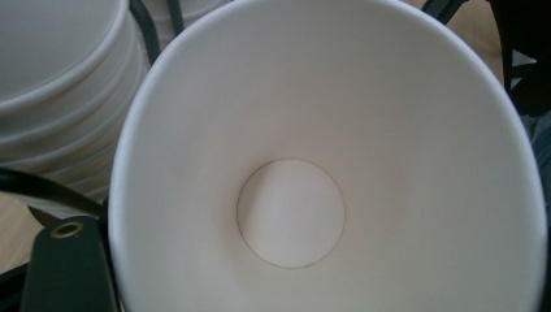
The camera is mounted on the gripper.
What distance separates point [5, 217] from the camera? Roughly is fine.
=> ~0.18 meters.
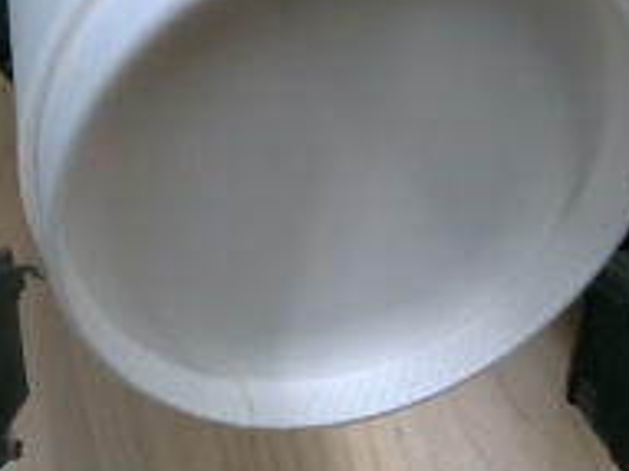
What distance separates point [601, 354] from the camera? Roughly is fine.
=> ~0.09 meters.
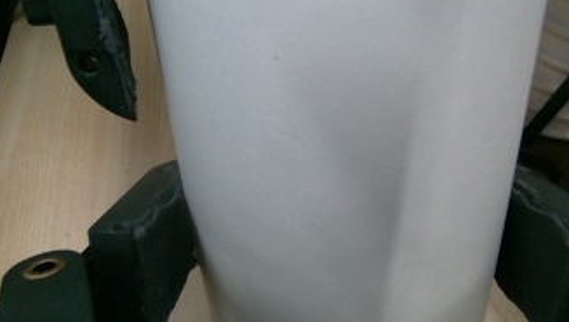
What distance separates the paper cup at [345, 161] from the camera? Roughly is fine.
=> ~0.05 meters.
